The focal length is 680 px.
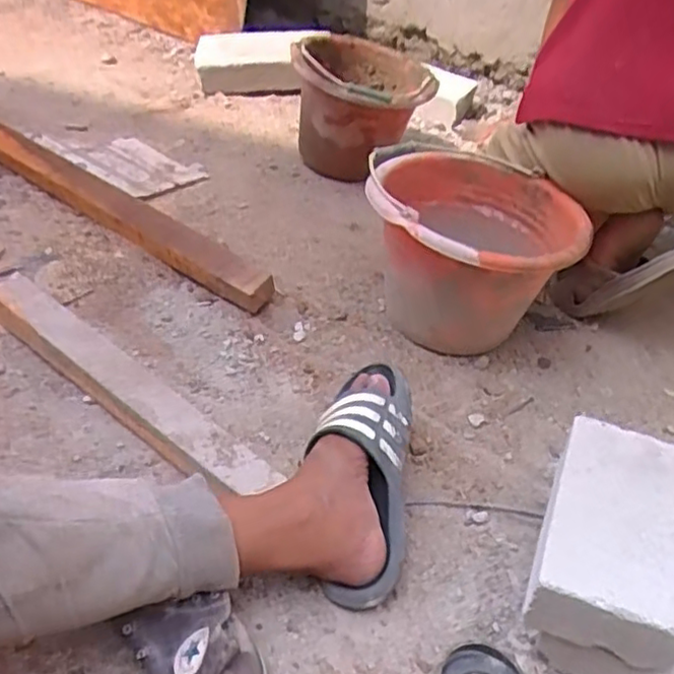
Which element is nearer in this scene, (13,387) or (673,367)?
(13,387)

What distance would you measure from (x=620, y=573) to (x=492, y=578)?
180 millimetres

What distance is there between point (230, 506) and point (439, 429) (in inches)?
12.86

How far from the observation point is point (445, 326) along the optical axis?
928mm

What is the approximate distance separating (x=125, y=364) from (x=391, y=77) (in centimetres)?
88.7

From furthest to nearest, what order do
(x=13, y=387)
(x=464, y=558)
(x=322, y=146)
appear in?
(x=322, y=146) > (x=13, y=387) > (x=464, y=558)

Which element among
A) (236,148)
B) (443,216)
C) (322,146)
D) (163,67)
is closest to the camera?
(443,216)

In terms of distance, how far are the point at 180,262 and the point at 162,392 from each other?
292 millimetres

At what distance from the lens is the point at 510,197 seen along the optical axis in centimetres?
102.9

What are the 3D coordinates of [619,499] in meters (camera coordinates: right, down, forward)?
(0.252, 0.145, 0.608)

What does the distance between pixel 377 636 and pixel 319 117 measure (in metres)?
0.897

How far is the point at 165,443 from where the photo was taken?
758 mm

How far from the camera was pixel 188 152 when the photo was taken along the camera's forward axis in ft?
4.505

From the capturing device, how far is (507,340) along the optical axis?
100.7 cm

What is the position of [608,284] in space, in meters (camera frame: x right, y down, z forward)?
(0.395, -0.076, 0.993)

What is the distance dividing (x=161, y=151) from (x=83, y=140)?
0.632ft

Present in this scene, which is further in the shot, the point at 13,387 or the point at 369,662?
the point at 13,387

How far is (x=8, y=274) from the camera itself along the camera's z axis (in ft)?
3.183

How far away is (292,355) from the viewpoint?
3.060 feet

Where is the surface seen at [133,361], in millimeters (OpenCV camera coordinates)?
(-262, 32, 878)

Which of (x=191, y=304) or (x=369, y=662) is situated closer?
(x=369, y=662)

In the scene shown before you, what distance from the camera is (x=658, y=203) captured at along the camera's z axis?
0.880 m

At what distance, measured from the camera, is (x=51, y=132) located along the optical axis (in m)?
1.474
